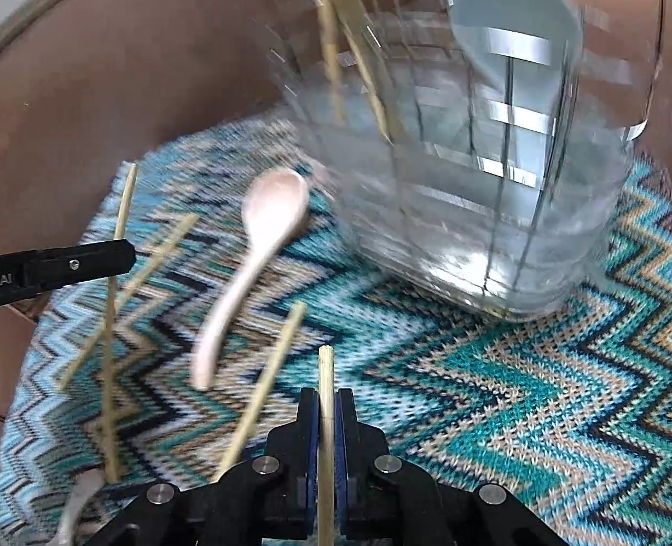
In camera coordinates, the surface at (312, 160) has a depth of 5.7 inches.
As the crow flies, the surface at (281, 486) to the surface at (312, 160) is 5.0 inches.
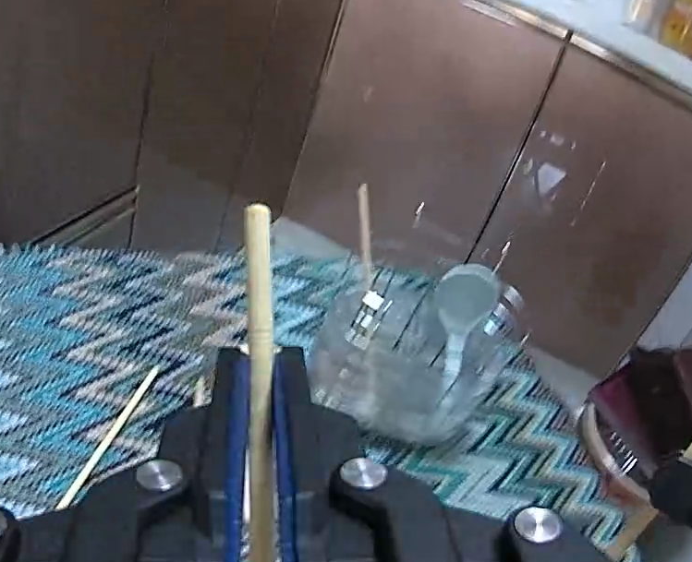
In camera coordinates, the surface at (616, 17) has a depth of 51.6 inches.
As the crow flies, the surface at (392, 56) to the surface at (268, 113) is 11.7 inches.
